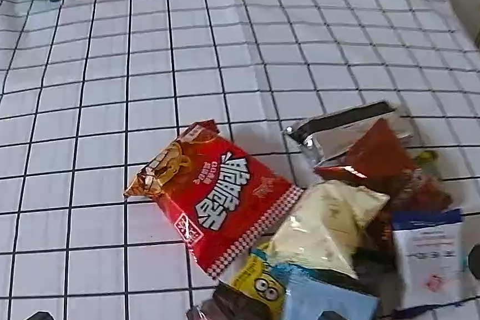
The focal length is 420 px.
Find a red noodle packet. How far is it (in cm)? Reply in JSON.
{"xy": [216, 200], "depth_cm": 30.2}
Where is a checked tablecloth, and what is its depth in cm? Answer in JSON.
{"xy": [80, 125], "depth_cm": 38.3}
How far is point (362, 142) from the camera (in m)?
0.318
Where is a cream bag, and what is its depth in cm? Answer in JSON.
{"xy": [324, 228], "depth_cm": 25.8}
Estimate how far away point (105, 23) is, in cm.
46.0
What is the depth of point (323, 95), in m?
0.388
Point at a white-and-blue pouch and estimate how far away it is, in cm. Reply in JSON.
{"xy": [433, 261], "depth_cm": 26.9}
